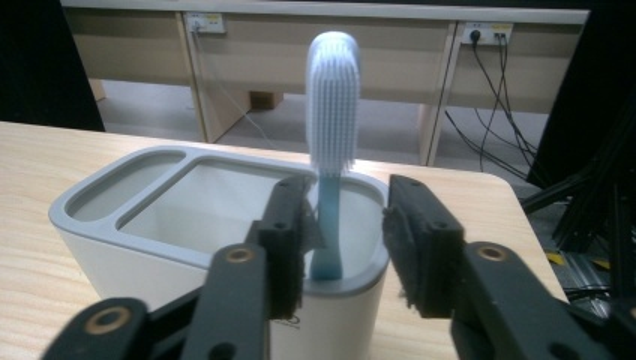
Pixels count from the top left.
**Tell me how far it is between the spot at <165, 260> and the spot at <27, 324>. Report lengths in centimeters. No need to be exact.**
roughly 18 centimeters

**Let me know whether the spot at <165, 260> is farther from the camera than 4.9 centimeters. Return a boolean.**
true

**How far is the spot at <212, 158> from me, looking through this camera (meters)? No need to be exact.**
roughly 0.18 meters

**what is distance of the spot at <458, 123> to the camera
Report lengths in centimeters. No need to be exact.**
roughly 197 centimeters

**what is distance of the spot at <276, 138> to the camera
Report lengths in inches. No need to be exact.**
roughly 74 inches

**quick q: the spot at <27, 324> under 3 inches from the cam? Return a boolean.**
false

